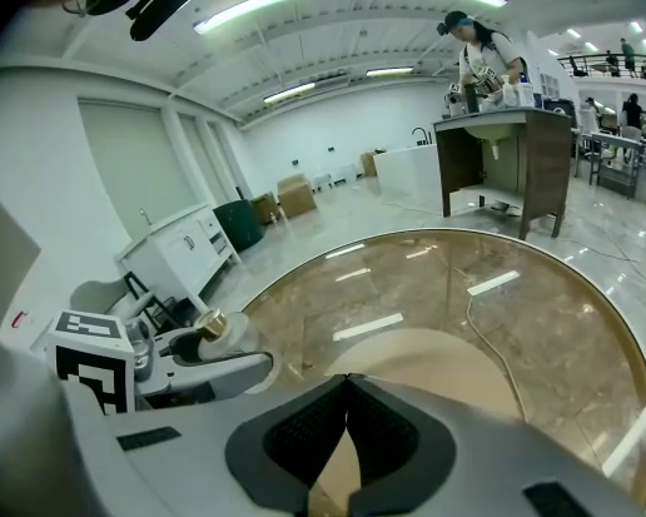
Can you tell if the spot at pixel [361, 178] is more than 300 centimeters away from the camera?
Yes.
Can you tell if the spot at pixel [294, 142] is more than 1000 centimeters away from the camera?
No.
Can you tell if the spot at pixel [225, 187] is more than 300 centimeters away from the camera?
Yes.
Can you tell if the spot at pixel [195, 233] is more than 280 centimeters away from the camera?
No.
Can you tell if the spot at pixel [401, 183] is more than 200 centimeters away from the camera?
Yes.
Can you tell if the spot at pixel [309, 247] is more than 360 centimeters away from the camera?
No.
